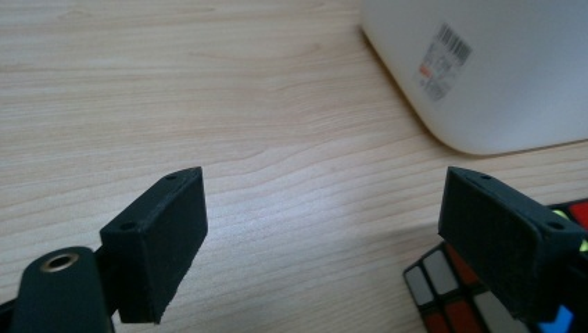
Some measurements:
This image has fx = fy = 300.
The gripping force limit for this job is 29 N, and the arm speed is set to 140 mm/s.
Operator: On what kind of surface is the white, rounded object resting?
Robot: A light wooden surface
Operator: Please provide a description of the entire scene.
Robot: A light wooden surface with visible grain fills most of the view, with two black gripper fingers in the foreground. A white, rounded object bearing a barcode sticker stands at the upper right. A puzzle cube with coloured squares is partly visible at the lower right.
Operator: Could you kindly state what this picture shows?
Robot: The picture shows a gripper's black fingers above a light wooden surface, with a coloured puzzle cube and a white object carrying a barcode sticker on the right.
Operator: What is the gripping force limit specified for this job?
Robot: 29 N
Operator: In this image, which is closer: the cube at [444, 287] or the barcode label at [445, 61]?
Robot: The nearer one is the cube.
